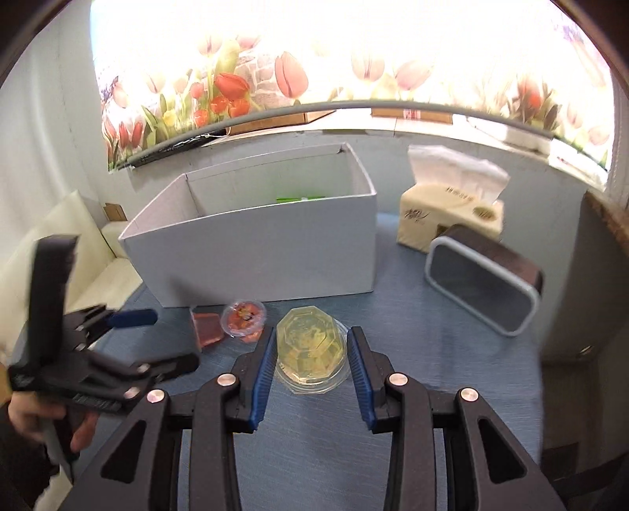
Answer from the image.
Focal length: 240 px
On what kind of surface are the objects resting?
A blue tabletop
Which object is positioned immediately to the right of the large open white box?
The tissue pack is immediately to the right of the large open white box.
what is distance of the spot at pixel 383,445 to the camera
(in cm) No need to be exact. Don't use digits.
Fifteen centimetres
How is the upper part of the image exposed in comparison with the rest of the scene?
The upper part is very bright and partly overexposed, whereas the rest of the scene is dimmer.
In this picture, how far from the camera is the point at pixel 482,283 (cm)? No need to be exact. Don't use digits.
Twenty centimetres
